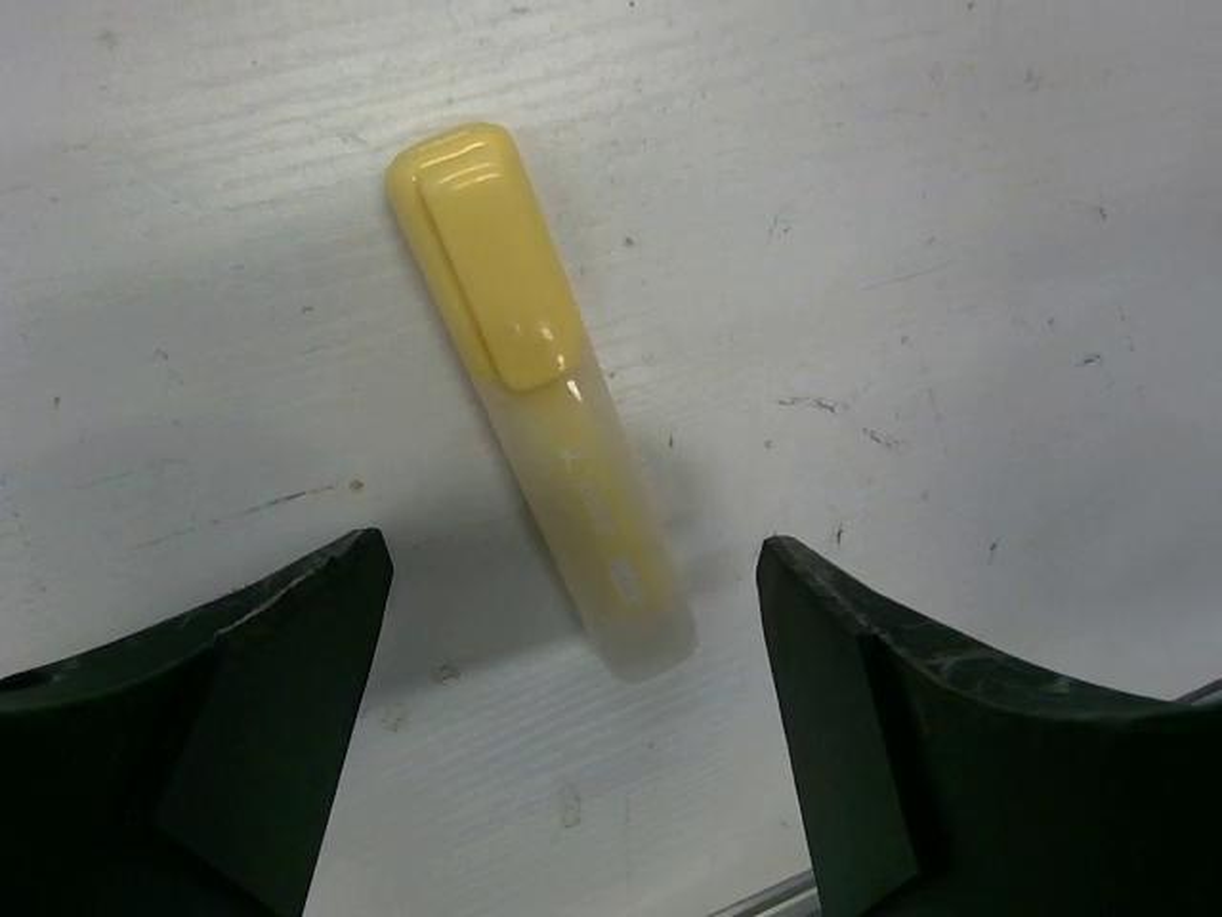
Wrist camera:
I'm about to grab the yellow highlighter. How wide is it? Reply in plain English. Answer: About 24 millimetres across.
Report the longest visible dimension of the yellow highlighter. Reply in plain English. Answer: It's about 126 millimetres long.
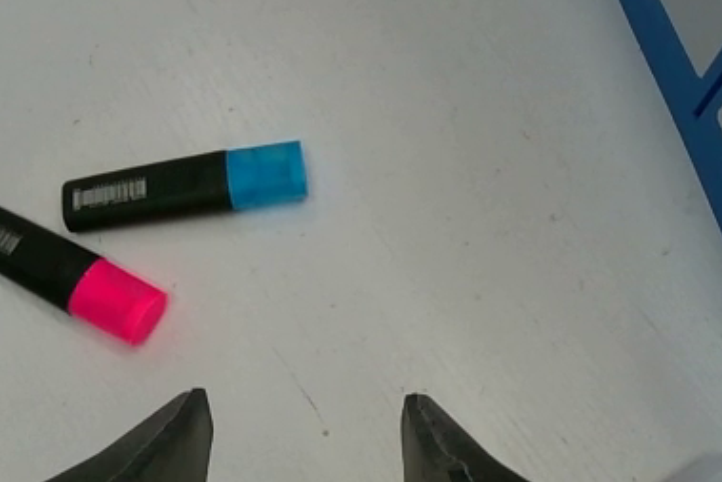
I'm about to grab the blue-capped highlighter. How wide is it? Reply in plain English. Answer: About 24 millimetres across.
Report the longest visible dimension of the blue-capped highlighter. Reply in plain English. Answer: It's about 104 millimetres long.
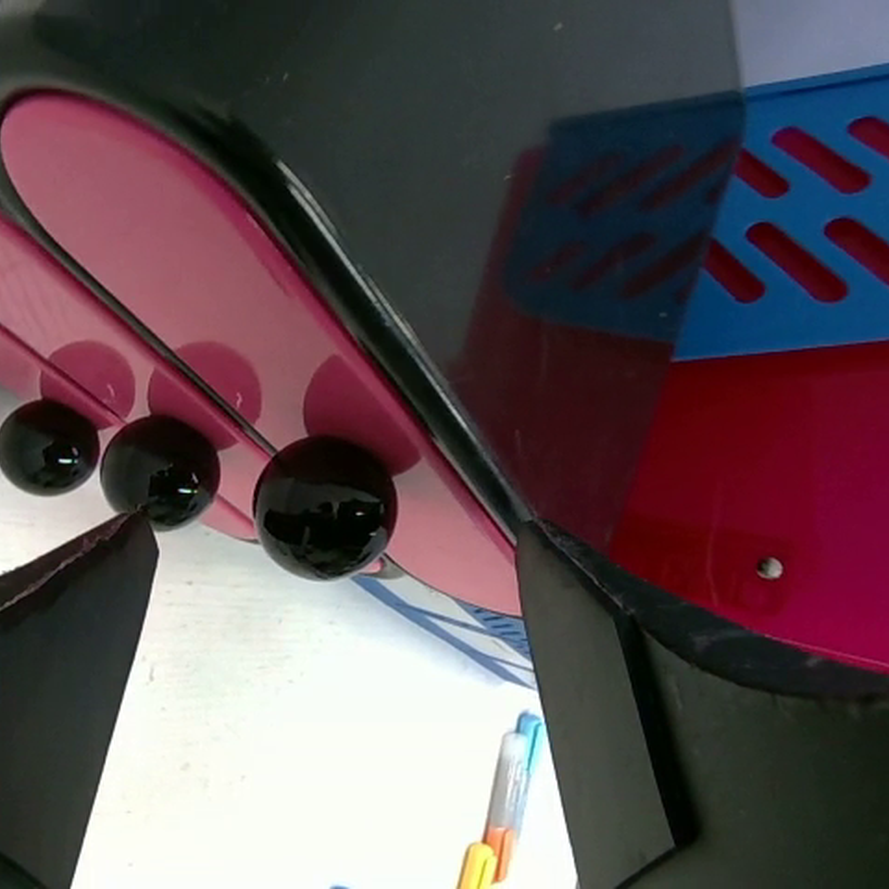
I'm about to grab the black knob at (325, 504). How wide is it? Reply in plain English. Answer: About 29 millimetres across.
